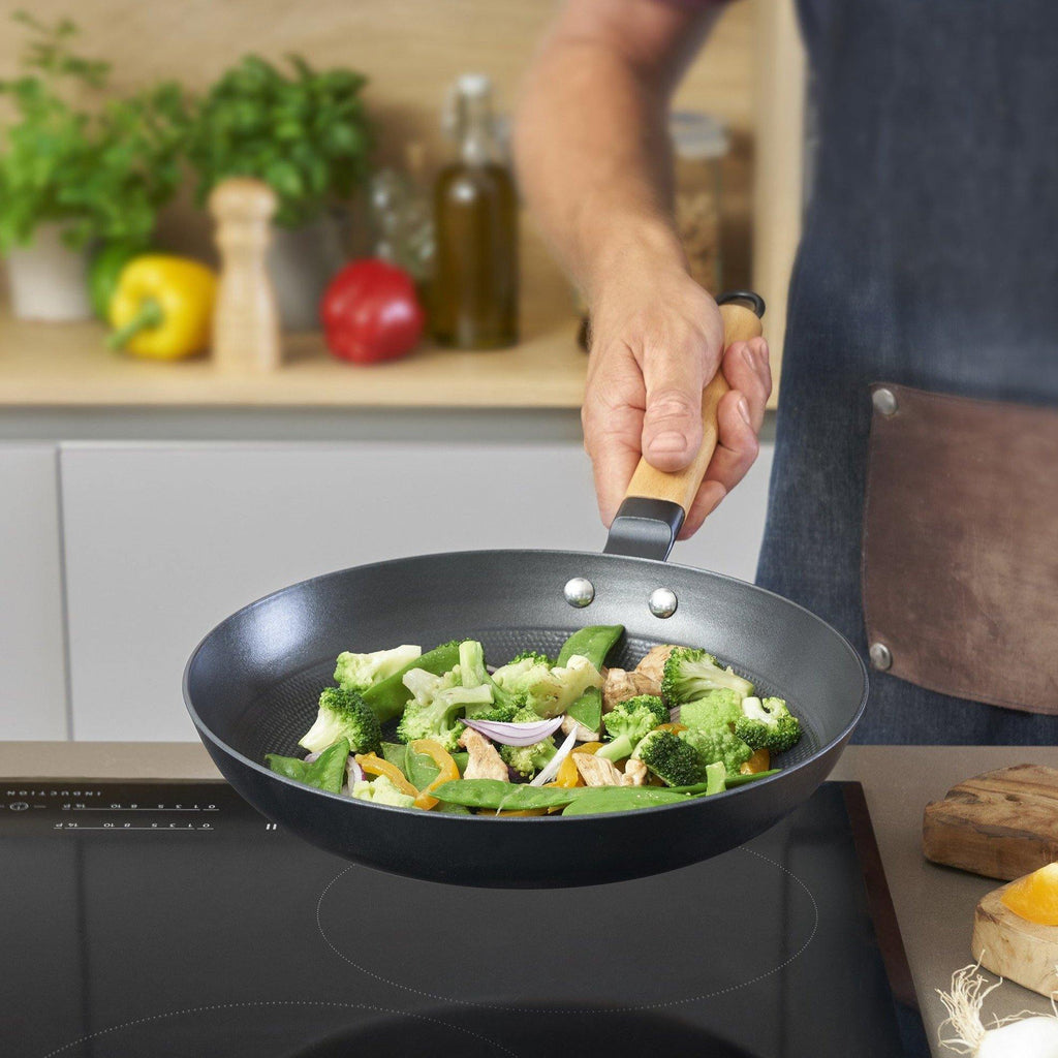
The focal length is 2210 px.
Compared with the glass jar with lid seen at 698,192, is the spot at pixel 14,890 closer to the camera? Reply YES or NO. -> YES
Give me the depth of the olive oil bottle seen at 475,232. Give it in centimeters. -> approximately 192 centimeters
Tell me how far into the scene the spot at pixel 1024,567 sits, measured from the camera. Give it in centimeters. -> approximately 135 centimeters
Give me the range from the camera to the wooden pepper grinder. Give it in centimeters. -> approximately 187 centimeters
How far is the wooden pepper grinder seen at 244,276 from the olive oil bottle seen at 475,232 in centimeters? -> approximately 21 centimeters
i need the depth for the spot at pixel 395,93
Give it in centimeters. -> approximately 202 centimeters
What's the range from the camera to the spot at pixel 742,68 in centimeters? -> approximately 201 centimeters
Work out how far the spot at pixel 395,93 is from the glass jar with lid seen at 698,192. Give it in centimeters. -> approximately 30 centimeters
